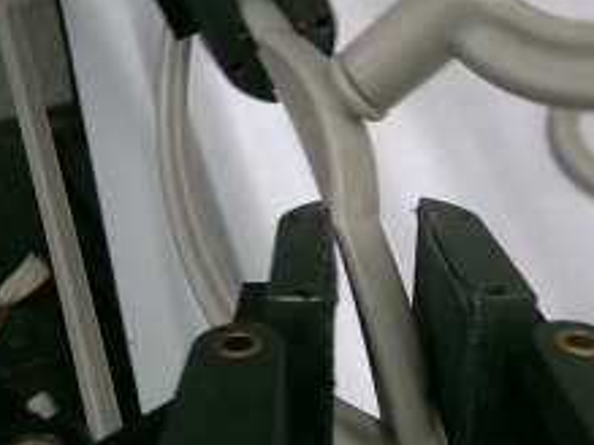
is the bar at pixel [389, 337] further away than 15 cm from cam no
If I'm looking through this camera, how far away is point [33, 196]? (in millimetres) 336 mm
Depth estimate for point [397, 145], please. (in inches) 9.2 in
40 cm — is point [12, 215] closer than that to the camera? yes
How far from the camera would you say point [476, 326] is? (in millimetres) 72 mm
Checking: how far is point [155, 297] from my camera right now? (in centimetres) 21.9 cm
